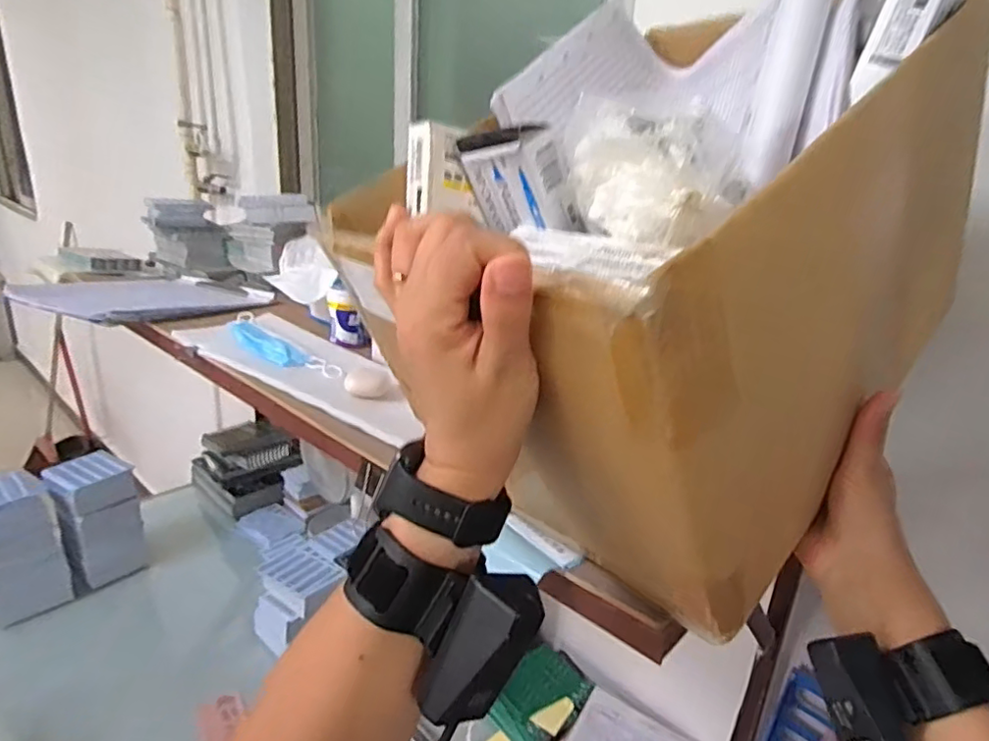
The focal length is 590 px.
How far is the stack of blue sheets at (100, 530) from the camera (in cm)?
122.4
